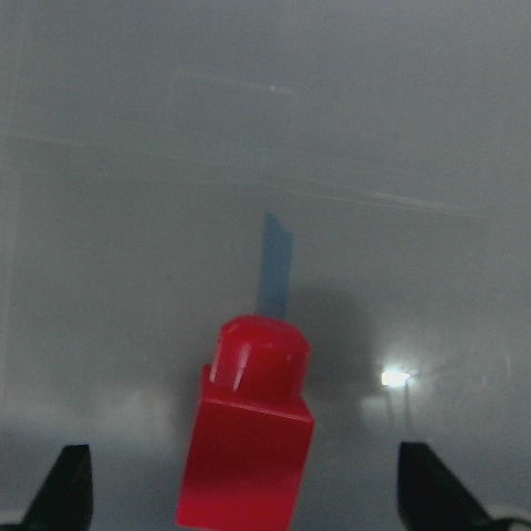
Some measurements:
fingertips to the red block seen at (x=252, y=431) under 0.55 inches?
No
